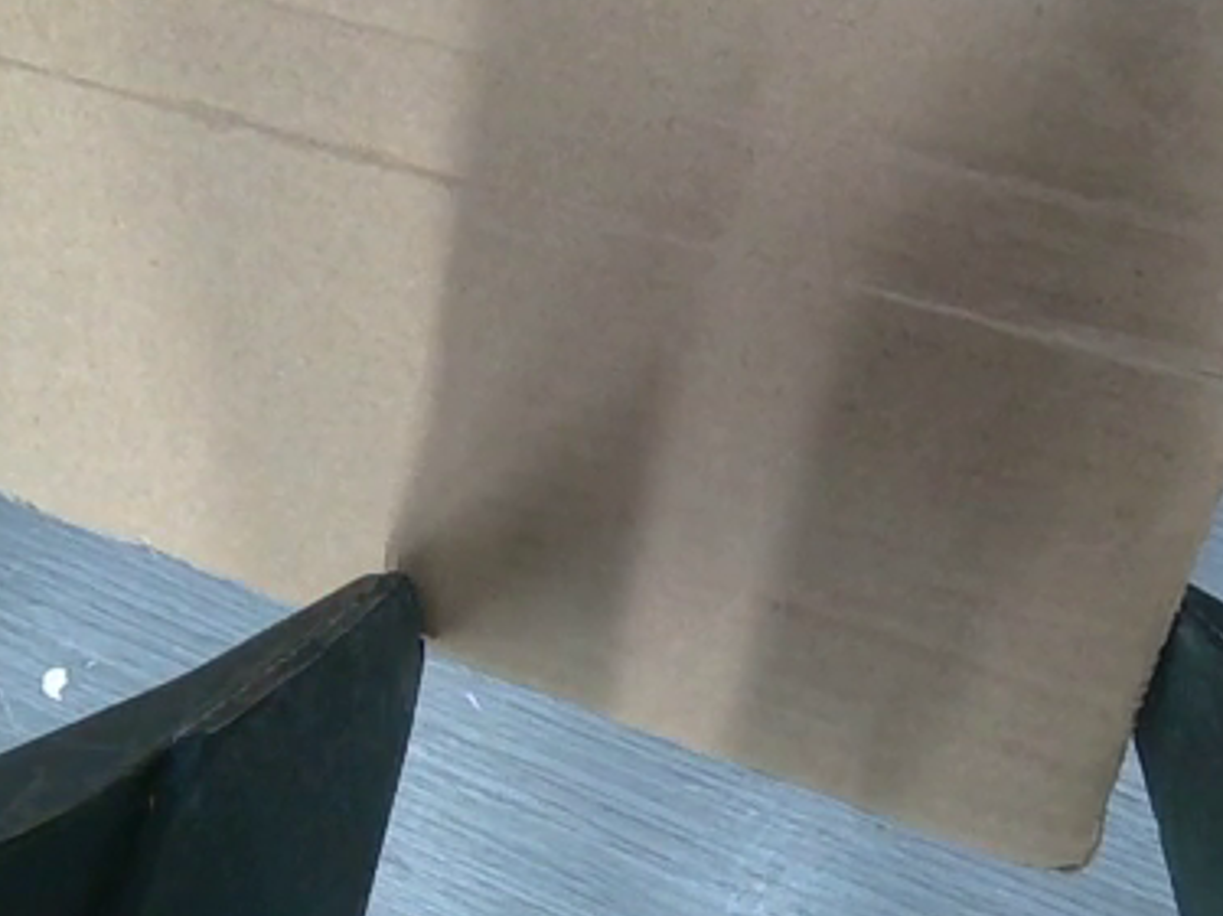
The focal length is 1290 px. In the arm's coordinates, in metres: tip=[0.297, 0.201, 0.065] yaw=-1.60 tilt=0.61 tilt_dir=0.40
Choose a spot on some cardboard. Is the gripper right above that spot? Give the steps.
Cardboard: pixel (702, 148)
Where the gripper would land: (756, 591)
Gap right in the image ≈ -0.001 m
Gap up in the image ≈ 0.052 m
Image right, in the arm's axes = (cos(yaw), sin(yaw)) = (cos(-1.60), sin(-1.60)) = (-0.029, -1.000)
Image up, in the arm's axes = (-sin(yaw), cos(yaw)) = (1.000, -0.029)
Move = gap right × image right + gap up × image up = -0.001 × (-0.029, -1.000) + 0.052 × (1.000, -0.029) = (0.052, -0.001) m
Target = tip + move = (0.297, 0.201) + (0.052, -0.001) = (0.349, 0.200) m
Distance to move = √(0.052² + (-0.001)²) = 0.052 m
Lined up (within 0.02 m)? 0.052 ≥ 0.02, so no
